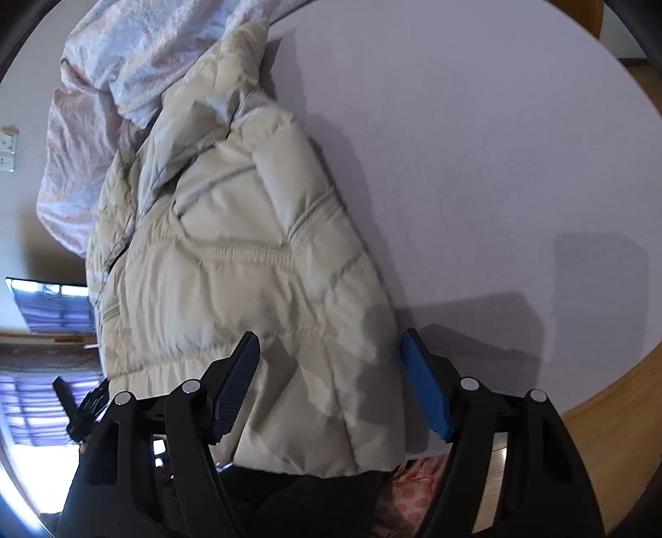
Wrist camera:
Let me check the distance from the jacket at pixel (232, 290) to the surface at (463, 367). (in mm) Number only. 146
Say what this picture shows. A black gripper with blue pads is positioned at a puffy cream garment laid out on a pale surface in a room.
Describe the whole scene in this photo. A cream-coloured, puffy quilted garment lies on a pale surface with a rounded edge, next to a shiny, pale patterned fabric. Two black gripper fingers with blue pads reach in from the bottom. Wood-toned flooring shows at the right, and purple curtains and a bright window are visible at the left.
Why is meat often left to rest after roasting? Resting helps the meat hold on to more of its juices when it is cut.
What's the camera depth reading for the surface at (309, 167)? (in mm) Number only. 145
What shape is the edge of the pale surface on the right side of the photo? It is curved, like part of a circle.
